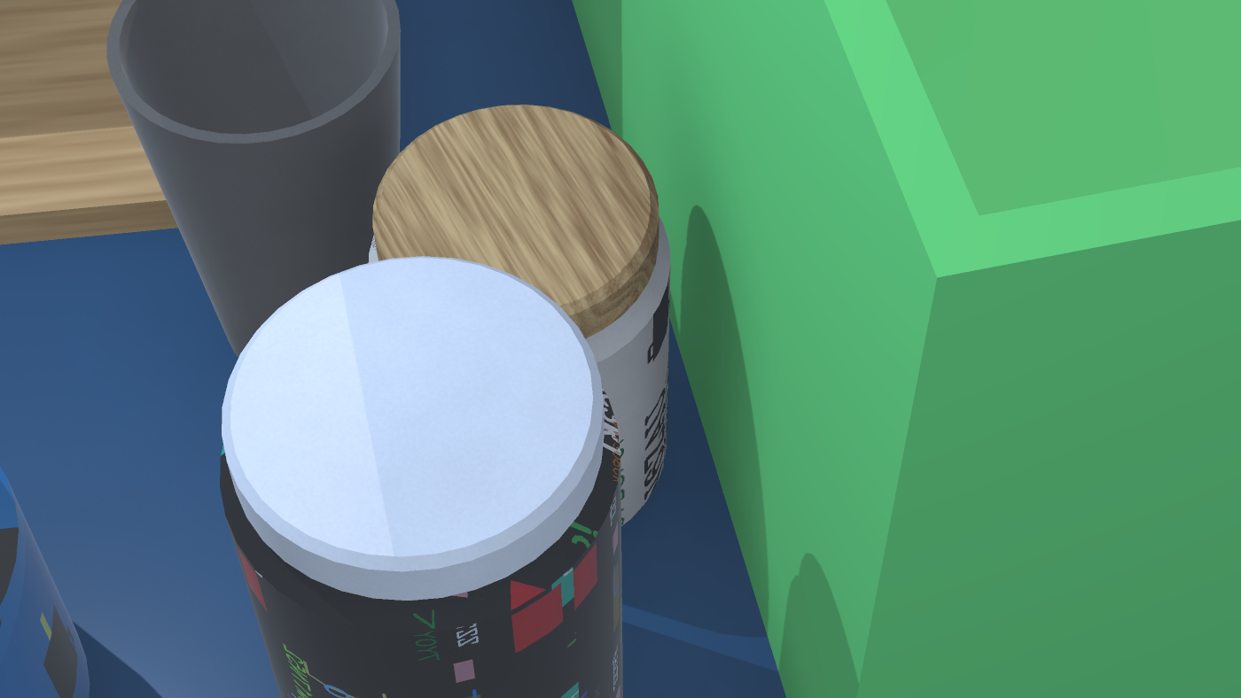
viewer distance to the cup near [275, 182] (millimetres): 497
the cup near [275, 182] / the jar near [426, 489] distance (millimetres): 132
farther item, the jar near [426, 489] vs the spot at pixel [114, 91]: spot at pixel [114, 91]
the spot at pixel [243, 501] depth value (millimetres): 399
foreground pick, the spot at pixel [386, 250] vs the spot at pixel [574, 492]: spot at pixel [574, 492]
nearer the camera, the spot at pixel [63, 674] or the spot at pixel [379, 296]: spot at pixel [379, 296]
